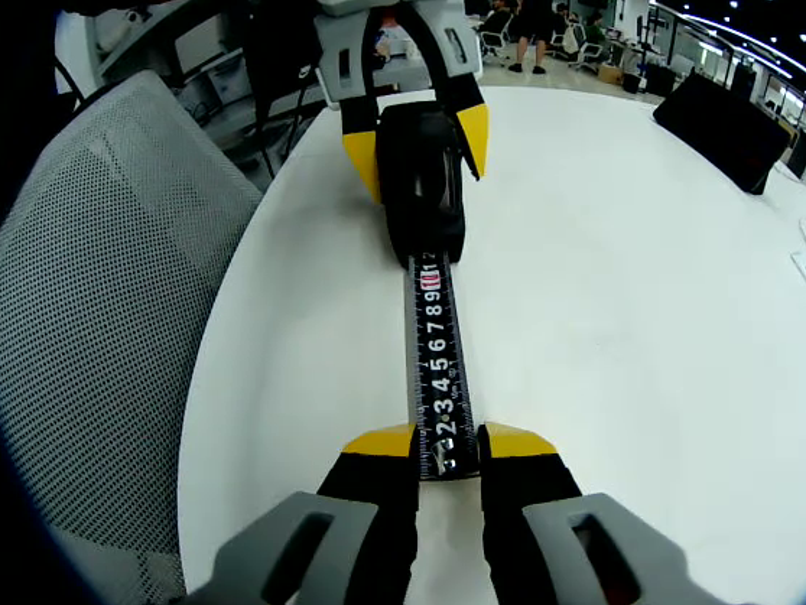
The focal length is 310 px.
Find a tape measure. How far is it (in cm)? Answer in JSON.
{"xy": [444, 400], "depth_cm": 12.6}
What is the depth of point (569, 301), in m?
0.17
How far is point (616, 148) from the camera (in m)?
0.29
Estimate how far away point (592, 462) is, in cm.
10.8
